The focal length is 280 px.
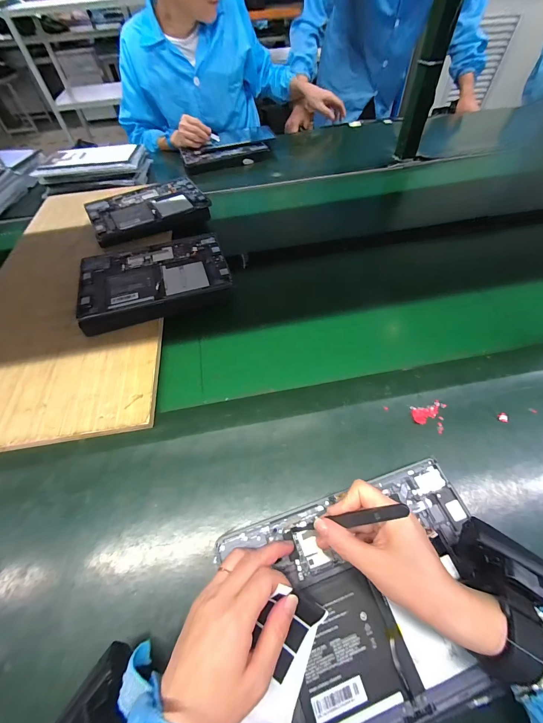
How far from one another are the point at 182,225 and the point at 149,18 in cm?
67.9

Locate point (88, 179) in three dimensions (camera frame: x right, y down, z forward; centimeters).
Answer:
(-48.4, -48.2, 74.0)

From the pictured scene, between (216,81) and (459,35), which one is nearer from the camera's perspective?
(216,81)

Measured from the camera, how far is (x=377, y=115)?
134.8 cm

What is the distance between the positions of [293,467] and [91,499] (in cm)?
24.1

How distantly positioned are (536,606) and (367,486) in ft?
0.483

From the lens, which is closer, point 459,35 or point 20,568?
point 20,568

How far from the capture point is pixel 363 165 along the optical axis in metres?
1.105

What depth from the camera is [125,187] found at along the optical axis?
770 mm

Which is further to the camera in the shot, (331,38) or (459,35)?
(331,38)

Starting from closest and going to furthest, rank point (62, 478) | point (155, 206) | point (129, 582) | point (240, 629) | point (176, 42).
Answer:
point (240, 629)
point (129, 582)
point (62, 478)
point (155, 206)
point (176, 42)

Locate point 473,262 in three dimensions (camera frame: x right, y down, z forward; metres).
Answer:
(0.498, -0.244, 0.692)

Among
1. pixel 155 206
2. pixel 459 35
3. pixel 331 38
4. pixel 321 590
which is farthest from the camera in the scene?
pixel 331 38

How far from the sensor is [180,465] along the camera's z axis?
33.9 centimetres

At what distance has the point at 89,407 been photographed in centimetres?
38.0

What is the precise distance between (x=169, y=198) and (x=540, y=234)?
0.854 metres

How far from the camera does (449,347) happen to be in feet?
1.731

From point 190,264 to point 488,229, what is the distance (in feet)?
2.427

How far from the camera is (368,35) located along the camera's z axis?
3.671 ft

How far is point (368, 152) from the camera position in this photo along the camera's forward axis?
3.515 ft

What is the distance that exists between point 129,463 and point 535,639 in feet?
1.286

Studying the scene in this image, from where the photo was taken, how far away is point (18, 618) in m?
0.284

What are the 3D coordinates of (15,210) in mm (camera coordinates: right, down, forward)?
(-709, -419, 777)
